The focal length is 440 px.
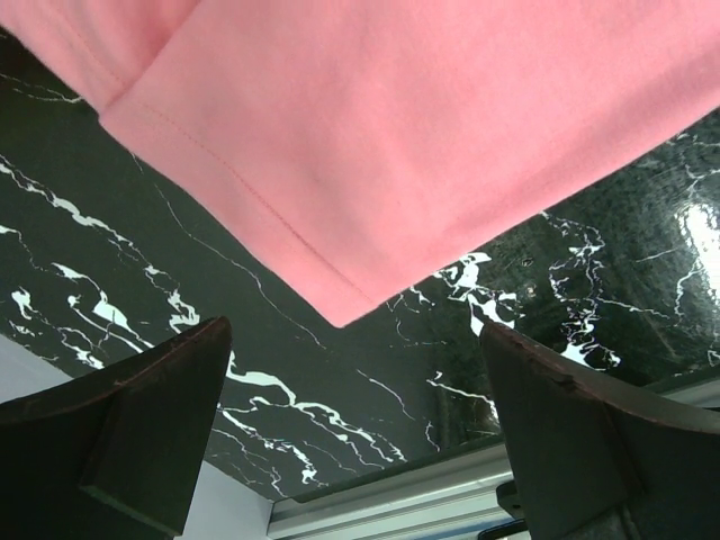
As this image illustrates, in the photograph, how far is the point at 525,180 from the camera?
15.9 cm

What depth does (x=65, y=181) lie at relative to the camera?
0.608 ft

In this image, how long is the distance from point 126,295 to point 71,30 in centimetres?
12.4

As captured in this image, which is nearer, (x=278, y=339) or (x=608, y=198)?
(x=608, y=198)

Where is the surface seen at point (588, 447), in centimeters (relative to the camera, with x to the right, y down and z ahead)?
(4.3, 3.3, 8.2)

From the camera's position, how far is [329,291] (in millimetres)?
196

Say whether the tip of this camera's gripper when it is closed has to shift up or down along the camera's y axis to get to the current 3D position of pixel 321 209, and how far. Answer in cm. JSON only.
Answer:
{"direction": "up", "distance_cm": 4.4}

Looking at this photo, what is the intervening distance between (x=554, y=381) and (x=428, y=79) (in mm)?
99

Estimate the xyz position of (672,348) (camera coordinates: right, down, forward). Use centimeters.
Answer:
(15.0, 3.6, 21.0)

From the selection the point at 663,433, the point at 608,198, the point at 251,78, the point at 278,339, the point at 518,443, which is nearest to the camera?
the point at 663,433

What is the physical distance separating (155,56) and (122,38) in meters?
0.011

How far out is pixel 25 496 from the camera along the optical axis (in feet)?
0.200

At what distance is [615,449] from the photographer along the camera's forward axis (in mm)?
73

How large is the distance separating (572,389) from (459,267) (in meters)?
0.108

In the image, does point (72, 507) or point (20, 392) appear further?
point (20, 392)

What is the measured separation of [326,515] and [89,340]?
0.237 metres

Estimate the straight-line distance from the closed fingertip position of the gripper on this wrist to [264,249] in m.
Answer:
0.060

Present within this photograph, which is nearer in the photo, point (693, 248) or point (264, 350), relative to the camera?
point (693, 248)

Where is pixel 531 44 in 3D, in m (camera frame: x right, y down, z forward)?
(0.052, -0.070, 0.132)

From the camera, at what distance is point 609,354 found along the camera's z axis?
0.217 m

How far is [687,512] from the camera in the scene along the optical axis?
0.197 feet

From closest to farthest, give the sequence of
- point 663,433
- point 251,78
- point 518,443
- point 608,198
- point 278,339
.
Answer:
point 663,433
point 518,443
point 251,78
point 608,198
point 278,339

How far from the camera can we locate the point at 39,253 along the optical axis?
0.694ft

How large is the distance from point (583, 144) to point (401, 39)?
71 mm

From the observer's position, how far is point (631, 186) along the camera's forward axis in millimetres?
163

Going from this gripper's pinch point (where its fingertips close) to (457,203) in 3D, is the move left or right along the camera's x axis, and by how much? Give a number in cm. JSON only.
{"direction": "right", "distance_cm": 3.8}

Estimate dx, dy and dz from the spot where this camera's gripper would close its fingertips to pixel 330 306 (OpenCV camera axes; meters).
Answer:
(-0.012, -0.005, 0.051)
